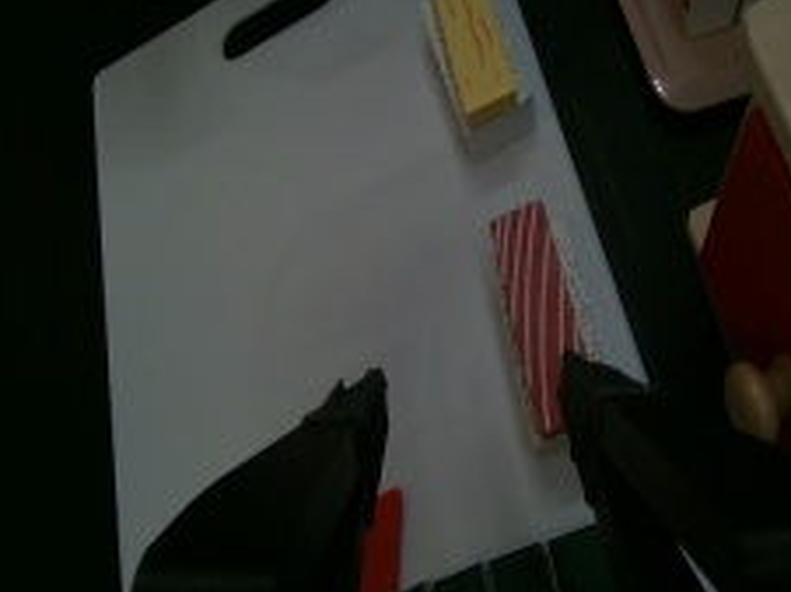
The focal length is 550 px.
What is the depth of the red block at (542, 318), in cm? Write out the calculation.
True size ≈ 2.8 cm
Opposite edges: (509, 327), (577, 310)
Apparent size = √((577 - 509)² + (327 - 310)²) = 70 px
Distance from the camera = focal length × true size / apparent size = 550 × 2.8 / 70 = 22.0 cm
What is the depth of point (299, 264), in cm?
29.4
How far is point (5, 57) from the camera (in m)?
0.406
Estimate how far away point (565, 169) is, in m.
0.270
